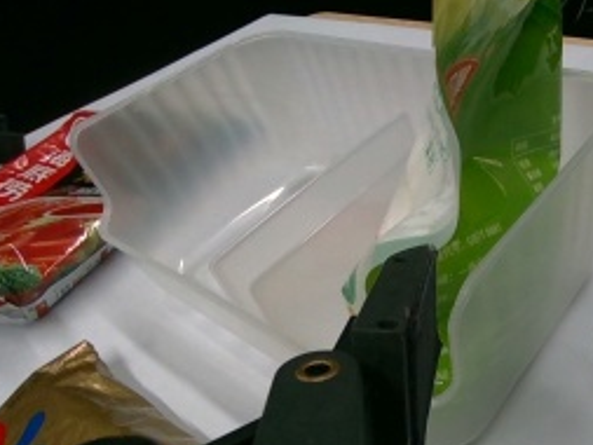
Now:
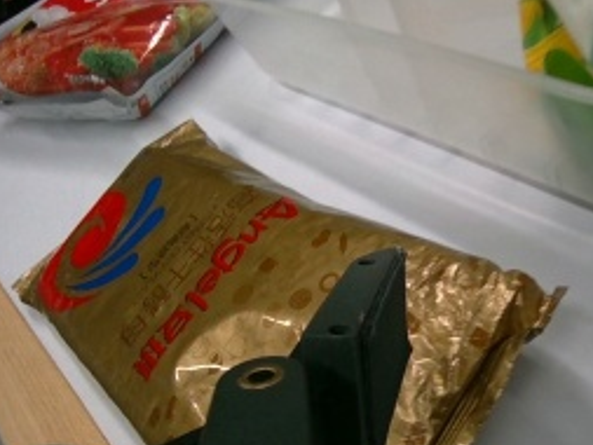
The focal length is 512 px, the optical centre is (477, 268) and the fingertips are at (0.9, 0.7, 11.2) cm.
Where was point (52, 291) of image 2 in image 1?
out of view
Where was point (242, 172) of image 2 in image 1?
[129, 406]
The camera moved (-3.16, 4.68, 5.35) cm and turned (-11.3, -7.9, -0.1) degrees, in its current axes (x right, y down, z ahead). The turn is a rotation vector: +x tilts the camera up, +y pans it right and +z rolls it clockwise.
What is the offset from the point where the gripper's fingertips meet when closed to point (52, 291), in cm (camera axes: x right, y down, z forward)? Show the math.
In image 1: out of view, so can't triangulate
Estimated depth ≈ 17.6 cm
Right of the camera ≈ -14.8 cm
Down from the camera ≈ 0.8 cm
Offset = (right, down, depth) - fingertips = (-14.8, 0.8, 17.6) - (0.9, 0.7, 11.2) = (-15.7, 0.1, 6.4) cm
If I closed now, would that point be between the fingertips? no
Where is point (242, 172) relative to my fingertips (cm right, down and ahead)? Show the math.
In image 1: (129, 406)
Lens distortion: small
Corrected for the turn = (129, 406) rotated by (11.3, 7.9, 0.1) degrees = (232, 295)
Parallax in y = 295 - 172 = 123 px
Pixels from centre = 295 - 268 = 27 px
Depth = (focal length · move down - pixels from centre · move ahead) / parallax = (512 · 4.68 - 27 · 5.35) / 123 = (2396.16 - 144.45) / 123 = 2251.71 / 123 = 18.3 cm
Right of the camera = (x - centre x) · depth / focal length = (242 - 477) · 18.3 / 512 = -8.4 cm
Down from the camera = (y - centre y) · depth / focal length = (172 - 268) · 18.3 / 512 = -3.4 cm
Offset = (right, down, depth) - fingertips = (-8.4, -3.4, 18.3) - (0.9, 0.7, 11.2) = (-9.3, -4.1, 7.1) cm
If I closed now, would that point be between the fingertips? no
